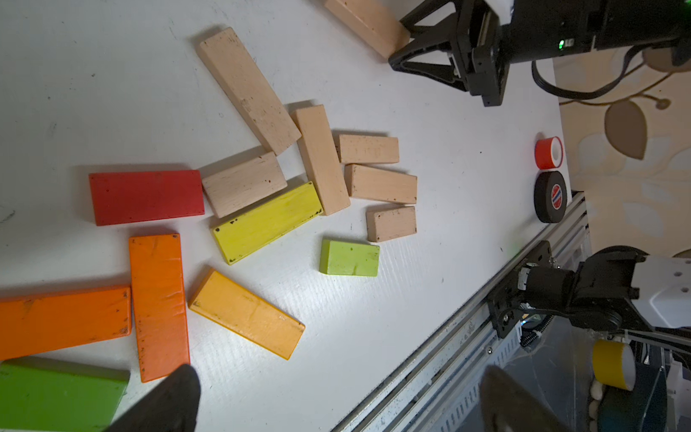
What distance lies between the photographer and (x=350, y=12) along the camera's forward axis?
26.2 centimetres

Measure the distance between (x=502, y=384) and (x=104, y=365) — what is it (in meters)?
0.224

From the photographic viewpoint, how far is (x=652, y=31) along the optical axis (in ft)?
0.633

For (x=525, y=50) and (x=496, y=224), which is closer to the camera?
(x=525, y=50)

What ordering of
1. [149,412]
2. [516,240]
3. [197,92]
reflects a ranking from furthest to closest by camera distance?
[516,240], [197,92], [149,412]

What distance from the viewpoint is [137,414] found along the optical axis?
0.070m

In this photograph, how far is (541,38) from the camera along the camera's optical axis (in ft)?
0.736

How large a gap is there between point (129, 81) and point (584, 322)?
0.550 meters

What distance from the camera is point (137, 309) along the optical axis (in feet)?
0.575

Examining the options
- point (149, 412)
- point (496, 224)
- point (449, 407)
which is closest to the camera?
point (149, 412)

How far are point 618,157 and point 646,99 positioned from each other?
0.100m

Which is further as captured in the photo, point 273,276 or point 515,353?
point 515,353

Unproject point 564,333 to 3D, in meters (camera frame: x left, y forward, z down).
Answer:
(-0.423, 0.554, 0.213)

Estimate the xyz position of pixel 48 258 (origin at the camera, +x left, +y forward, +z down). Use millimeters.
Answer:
(175, 162, 24)

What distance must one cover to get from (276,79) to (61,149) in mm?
153

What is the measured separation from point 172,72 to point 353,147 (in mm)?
153

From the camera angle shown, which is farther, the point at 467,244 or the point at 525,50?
the point at 467,244

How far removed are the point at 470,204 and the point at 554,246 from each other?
276mm

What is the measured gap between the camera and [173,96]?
19.9cm

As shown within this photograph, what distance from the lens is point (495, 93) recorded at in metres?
0.268

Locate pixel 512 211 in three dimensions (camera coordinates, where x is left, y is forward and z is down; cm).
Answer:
(-26.5, 45.6, -0.6)

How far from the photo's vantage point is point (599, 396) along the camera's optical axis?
62.3 cm

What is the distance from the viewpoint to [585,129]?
23.45 inches
